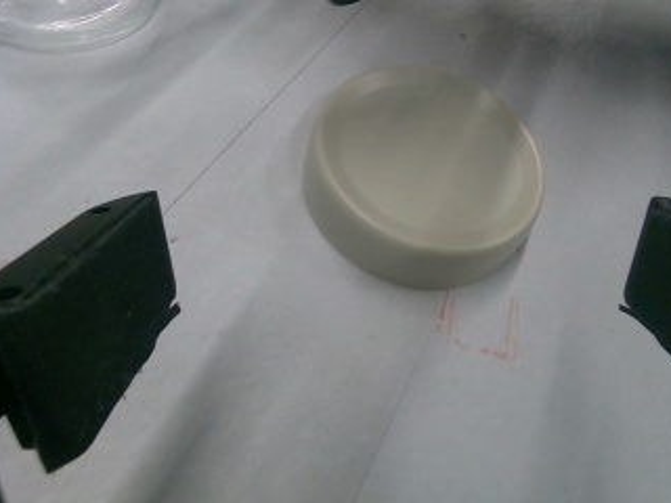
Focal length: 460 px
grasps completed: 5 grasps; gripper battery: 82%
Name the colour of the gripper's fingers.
Black

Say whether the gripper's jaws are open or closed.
The gripper's jaws are open, with a wide gap between them.

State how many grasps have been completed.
5 grasps

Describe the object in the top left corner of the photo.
It is the rounded edge of something clear and see-through, like a glass or plastic dish.

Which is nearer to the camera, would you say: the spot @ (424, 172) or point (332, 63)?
In this photo, of the spot @ (424, 172) and point (332, 63), the one closer to the camera is the spot @ (424, 172).

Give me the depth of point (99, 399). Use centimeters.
The picture puts point (99, 399) at a depth of 6.9 cm.

